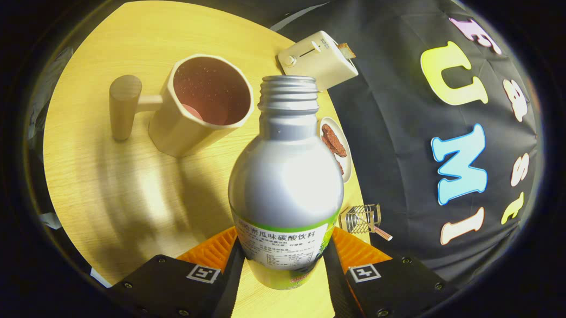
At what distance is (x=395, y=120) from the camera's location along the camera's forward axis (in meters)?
0.586

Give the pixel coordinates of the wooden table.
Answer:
[111,192]

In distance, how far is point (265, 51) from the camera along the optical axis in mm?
445

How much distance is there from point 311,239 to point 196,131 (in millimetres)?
127

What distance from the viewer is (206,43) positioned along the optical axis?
294mm

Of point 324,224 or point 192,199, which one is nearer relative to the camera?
point 324,224

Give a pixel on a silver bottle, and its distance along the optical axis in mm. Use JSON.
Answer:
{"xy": [285, 182], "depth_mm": 74}

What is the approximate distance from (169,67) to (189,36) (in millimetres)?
143

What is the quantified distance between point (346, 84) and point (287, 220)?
77.3 cm

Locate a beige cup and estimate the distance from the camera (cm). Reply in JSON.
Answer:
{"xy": [201, 104], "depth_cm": 22.0}

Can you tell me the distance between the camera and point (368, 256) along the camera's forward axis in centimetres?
8.6

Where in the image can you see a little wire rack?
(361, 218)

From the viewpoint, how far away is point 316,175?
3.07 inches

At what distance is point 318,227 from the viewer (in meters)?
0.083

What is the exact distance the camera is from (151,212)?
15.4 cm

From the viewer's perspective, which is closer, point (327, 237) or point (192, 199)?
point (327, 237)

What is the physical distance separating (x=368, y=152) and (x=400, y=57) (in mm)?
511

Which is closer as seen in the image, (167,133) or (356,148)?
(167,133)

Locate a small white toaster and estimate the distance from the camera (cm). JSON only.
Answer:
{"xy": [319, 59], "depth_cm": 36.7}

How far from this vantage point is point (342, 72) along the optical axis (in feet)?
1.328

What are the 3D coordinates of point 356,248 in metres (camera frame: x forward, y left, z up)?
(0.097, -0.049, -0.069)

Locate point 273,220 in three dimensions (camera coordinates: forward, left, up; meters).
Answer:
(0.076, 0.004, -0.032)
